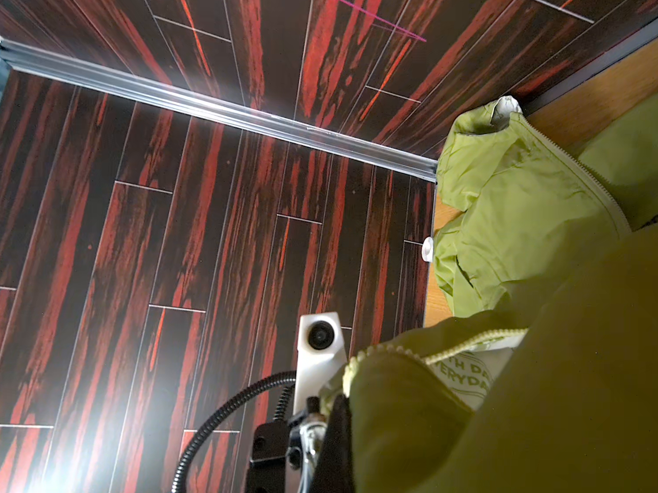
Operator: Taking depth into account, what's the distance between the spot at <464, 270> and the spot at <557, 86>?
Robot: 30.3 cm
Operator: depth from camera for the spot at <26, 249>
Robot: 61.8 cm
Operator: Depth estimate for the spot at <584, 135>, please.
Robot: 36.5 cm
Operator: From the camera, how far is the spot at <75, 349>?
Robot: 61.9 cm
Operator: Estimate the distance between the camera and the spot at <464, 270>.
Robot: 48.3 cm
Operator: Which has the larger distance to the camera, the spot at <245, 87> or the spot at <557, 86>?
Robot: The spot at <245, 87>
